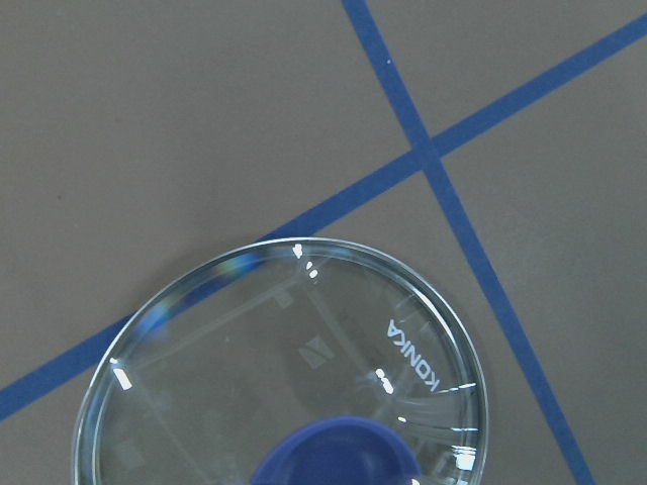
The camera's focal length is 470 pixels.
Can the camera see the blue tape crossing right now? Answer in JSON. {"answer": true}
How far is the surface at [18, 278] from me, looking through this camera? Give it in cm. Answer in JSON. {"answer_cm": 17.3}
